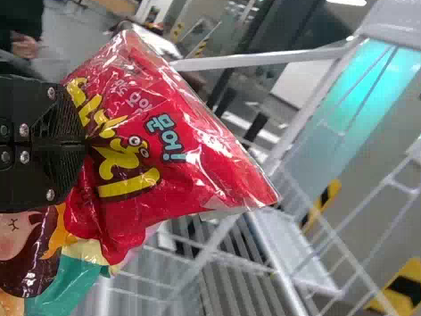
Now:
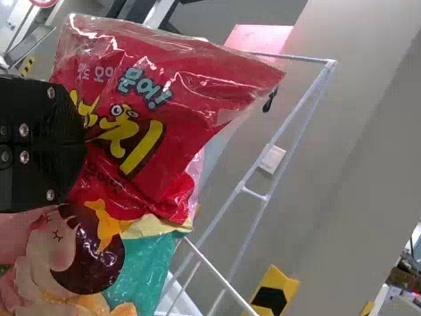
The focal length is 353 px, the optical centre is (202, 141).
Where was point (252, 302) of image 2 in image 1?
[389, 286]
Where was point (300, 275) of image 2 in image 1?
out of view
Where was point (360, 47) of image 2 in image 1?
out of view
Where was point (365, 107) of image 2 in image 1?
out of view
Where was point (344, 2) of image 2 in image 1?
out of view
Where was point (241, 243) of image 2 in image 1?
[382, 229]
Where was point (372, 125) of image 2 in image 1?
out of view
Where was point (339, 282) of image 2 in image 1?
out of view
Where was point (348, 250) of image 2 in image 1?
out of view
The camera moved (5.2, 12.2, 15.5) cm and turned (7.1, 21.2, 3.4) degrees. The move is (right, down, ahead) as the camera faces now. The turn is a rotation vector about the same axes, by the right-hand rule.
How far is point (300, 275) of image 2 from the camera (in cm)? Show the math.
Same point in image 1: out of view, so can't triangulate
Depth by eye ≈ 132.8 cm
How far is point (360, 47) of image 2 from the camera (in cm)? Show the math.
Same point in image 1: out of view, so can't triangulate
Depth by eye ≈ 146.2 cm
